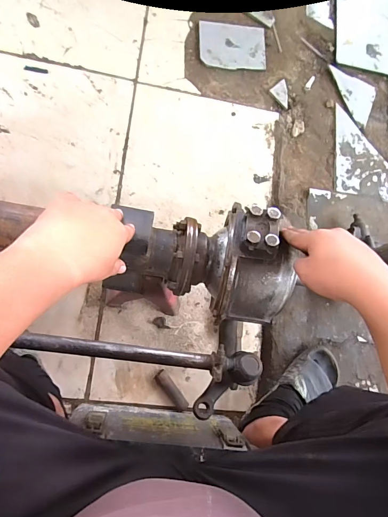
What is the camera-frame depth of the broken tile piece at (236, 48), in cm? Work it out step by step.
Opposite edges: (198, 43), (265, 50)
True size parallel to the image plane ≈ 18.2 cm
Size in pixels = √((265 − 198)² + (50 − 43)²) = 67 px
Focal length ≈ 340 px
Distance from the camera = focal length × true size / size in pixels = 340 × 18.2 / 67 = 92.4 cm
